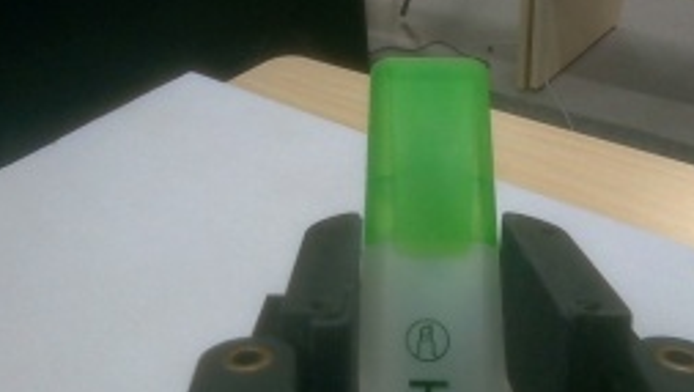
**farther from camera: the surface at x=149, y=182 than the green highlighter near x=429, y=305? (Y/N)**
Y.

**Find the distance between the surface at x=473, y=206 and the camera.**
0.09 m.

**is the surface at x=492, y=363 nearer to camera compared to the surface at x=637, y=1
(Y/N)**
Y.

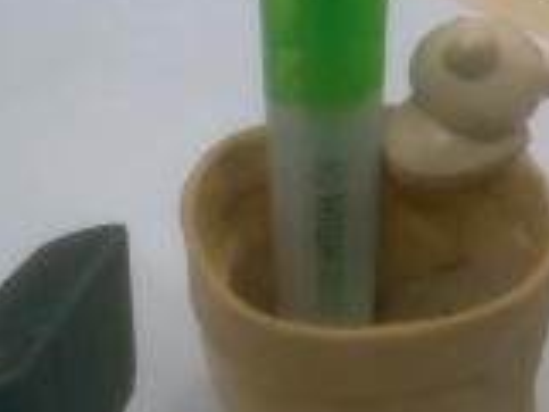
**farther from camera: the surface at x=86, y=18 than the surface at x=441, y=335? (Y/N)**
Y.

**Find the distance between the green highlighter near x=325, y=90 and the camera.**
0.14 m.

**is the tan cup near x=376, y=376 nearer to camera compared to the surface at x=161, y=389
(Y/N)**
Y.

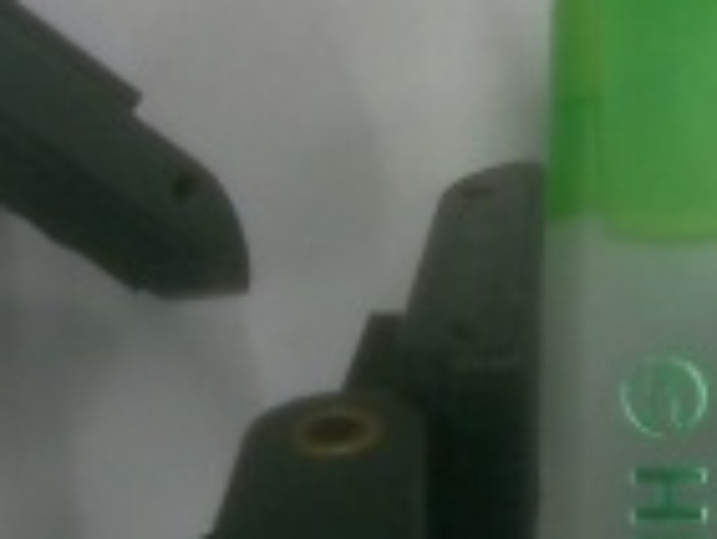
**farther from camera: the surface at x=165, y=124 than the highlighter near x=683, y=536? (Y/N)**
Y.

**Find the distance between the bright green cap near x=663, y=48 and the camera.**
0.09 m.

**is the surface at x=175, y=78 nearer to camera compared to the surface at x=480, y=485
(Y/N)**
N.

